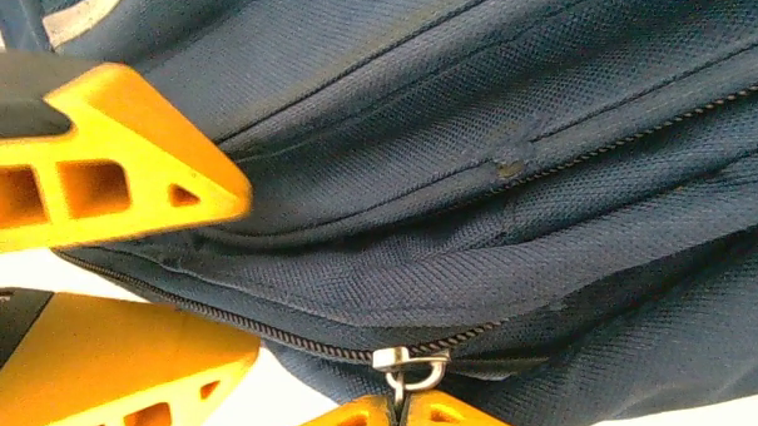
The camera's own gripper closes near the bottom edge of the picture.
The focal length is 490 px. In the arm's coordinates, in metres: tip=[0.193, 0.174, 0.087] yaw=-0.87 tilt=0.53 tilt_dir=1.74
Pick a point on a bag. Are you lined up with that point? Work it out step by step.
Bag: at (519, 154)
Where the gripper would land: (436, 378)
Gap right in the picture ≈ 0.016 m
Gap up in the picture ≈ 0.049 m
Picture right, in the arm's axes = (cos(yaw), sin(yaw)) = (cos(-0.87), sin(-0.87)) = (0.645, -0.764)
Picture up, in the arm's axes = (-sin(yaw), cos(yaw)) = (0.764, 0.645)
Move = gap right × picture right + gap up × picture up = 0.016 × (0.645, -0.764) + 0.049 × (0.764, 0.645) = (0.048, 0.019) m
Goal = tip + move = (0.193, 0.174) + (0.048, 0.019) = (0.241, 0.193) m
Distance to move = √(0.048² + 0.019²) = 0.052 m
Lined up (within 0.02 m)? 0.052 ≥ 0.02, so no
